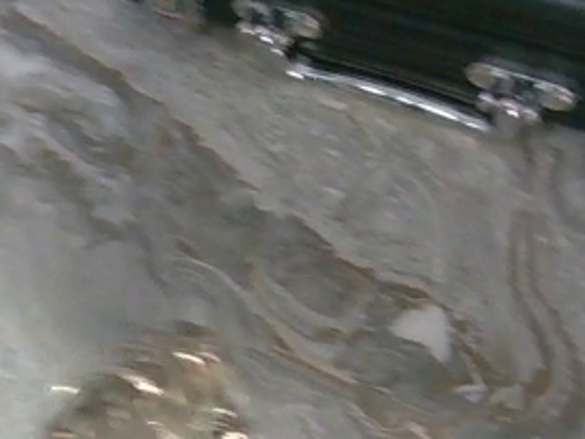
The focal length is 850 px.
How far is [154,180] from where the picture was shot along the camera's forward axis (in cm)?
34.8

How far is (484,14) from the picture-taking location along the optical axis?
298 millimetres

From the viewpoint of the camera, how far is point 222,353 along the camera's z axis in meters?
0.307

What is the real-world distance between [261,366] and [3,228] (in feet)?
0.416

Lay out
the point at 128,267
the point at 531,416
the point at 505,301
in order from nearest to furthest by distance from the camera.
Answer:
the point at 531,416, the point at 505,301, the point at 128,267

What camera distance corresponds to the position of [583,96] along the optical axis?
0.999 feet

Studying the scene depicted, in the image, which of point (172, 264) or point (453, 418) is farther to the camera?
point (172, 264)

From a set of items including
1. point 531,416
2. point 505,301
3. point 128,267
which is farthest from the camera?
point 128,267

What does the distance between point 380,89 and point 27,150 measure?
0.492ft

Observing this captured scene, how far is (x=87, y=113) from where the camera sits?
36.9 centimetres

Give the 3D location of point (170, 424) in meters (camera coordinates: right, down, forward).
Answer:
(-0.043, 0.073, 0.294)

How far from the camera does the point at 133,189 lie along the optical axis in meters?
0.347

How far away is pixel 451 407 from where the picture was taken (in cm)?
29.0

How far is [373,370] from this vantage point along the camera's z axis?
29.9cm

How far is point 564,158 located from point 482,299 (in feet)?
0.213

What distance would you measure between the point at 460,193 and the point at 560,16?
0.236ft

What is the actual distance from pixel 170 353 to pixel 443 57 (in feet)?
0.473

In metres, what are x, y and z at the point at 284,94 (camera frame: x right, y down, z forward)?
(-0.004, -0.051, 0.363)

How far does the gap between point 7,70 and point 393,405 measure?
0.764 feet

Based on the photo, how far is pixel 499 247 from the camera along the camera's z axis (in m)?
0.319

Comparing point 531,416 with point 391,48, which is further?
point 391,48

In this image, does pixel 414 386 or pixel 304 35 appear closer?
pixel 414 386

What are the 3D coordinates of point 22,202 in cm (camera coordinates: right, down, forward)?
(-11.4, -0.8, 34.9)
